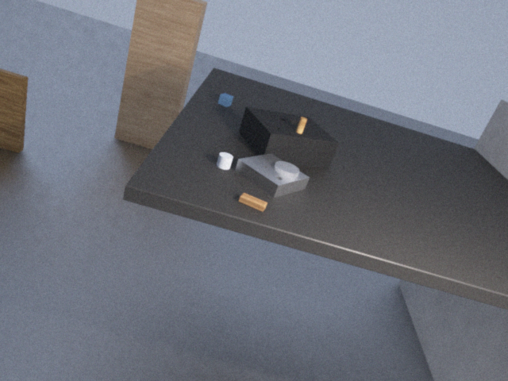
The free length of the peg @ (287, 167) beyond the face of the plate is 10 millimeters.
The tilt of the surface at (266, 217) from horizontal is 0 degrees.
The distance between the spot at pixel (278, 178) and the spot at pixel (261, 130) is 173 millimeters.
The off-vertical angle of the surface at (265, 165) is 90 degrees.
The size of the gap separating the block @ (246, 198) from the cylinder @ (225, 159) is 111 millimeters.
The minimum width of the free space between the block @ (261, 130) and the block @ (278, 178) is 13 millimeters.
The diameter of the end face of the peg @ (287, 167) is 52 millimeters.
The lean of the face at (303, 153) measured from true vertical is 0 degrees.
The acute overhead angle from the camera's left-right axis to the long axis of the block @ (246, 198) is 18 degrees.
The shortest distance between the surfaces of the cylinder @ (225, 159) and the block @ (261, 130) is 103 millimeters.
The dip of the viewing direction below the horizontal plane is 26 degrees.
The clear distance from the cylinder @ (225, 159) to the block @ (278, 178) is 12 millimeters.
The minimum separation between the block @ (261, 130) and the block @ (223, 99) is 180 millimeters.
